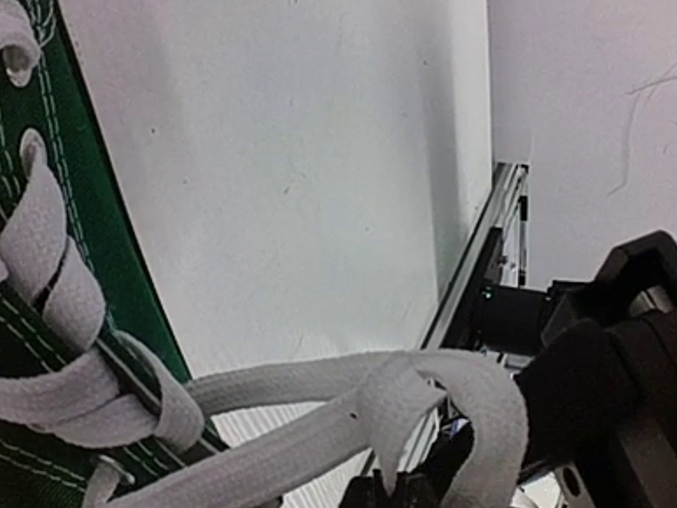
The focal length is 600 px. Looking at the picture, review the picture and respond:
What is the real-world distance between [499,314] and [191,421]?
1.461 feet

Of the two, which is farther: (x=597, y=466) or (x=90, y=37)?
(x=90, y=37)

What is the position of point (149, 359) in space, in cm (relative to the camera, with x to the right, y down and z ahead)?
(-3.2, 1.8, 9.6)

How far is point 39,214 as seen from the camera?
0.083m

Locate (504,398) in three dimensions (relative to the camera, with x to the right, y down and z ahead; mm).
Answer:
(25, 22, 87)

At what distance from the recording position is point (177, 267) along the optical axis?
0.630ft

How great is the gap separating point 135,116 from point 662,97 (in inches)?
20.79

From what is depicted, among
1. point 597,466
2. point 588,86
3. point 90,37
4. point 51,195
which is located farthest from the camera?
point 588,86

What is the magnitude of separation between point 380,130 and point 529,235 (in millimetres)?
422

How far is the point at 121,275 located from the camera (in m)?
0.124

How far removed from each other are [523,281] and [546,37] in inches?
12.78

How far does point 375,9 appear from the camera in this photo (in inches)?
11.61

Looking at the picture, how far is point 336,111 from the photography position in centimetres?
27.6

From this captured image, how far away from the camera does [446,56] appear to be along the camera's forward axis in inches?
16.47

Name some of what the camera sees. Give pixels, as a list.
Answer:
- lace (399,398)

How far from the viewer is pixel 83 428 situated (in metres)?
0.089

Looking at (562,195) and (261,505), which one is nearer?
(261,505)

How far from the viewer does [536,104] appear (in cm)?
57.7
